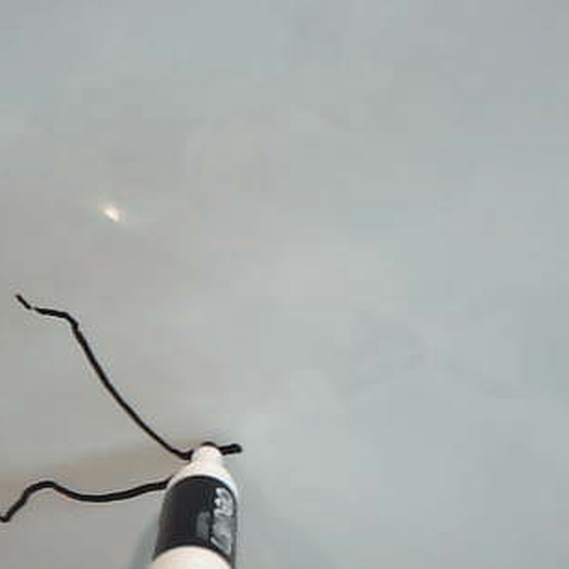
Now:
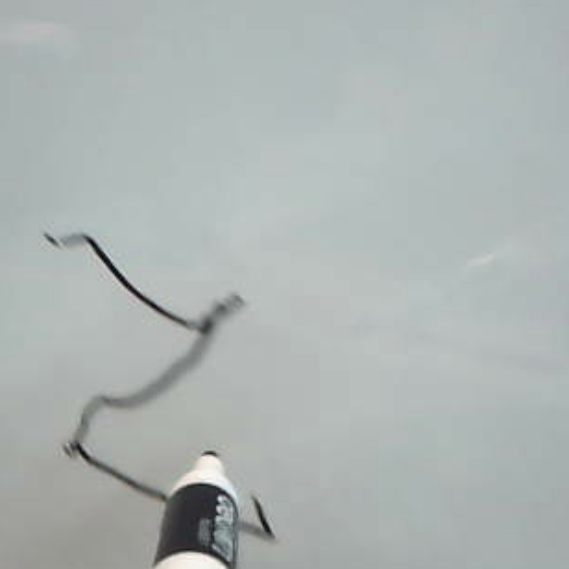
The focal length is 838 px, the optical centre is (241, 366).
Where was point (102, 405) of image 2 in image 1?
[47, 487]
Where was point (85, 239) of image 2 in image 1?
[65, 317]
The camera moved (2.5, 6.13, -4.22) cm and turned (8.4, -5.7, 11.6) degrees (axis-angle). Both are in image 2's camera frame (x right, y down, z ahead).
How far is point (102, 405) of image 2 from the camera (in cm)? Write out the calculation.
Match in image 1: (47, 487)
Lens distortion: small
Without the rotation = (47, 487) rotated by (-8.4, 5.7, -11.6) degrees = (169, 642)
Shift in y = 642 − 405 = 237 px
Pixels from centre = 642 − 366 = 276 px
Depth = (focal length × move down − pixels from centre × move ahead) / shift = (838 × 6.13 − 276 × (-4.22)) / 237 = (5136.94 − (-1164.72)) / 237 = 6301.66 / 237 = 26.6 cm
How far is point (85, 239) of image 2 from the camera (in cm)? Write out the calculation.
Match in image 1: (65, 317)
Lens distortion: small
Without the rotation = (65, 317) rotated by (-8.4, 5.7, -11.6) degrees = (156, 467)
Shift in y = 467 − 239 = 228 px
Pixels from centre = 467 − 366 = 101 px
Depth = (focal length × move down − pixels from centre × move ahead) / shift = (838 × 6.13 − 101 × (-4.22)) / 228 = (5136.94 − (-426.22)) / 228 = 5563.16 / 228 = 24.4 cm
